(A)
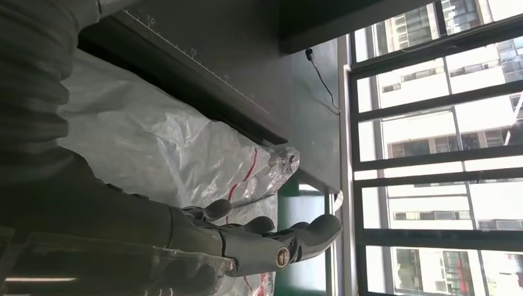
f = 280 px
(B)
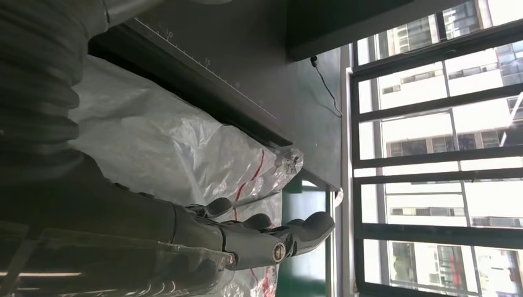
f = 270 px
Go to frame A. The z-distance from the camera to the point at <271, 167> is 0.4m.
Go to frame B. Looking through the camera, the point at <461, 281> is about 2.0m away.
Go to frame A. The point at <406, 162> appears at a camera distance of 2.4m.
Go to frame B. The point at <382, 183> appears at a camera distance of 2.5m.
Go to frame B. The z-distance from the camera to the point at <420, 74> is 2.5m.
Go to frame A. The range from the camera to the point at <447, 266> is 2.1m.
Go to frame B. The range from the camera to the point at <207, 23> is 0.3m.
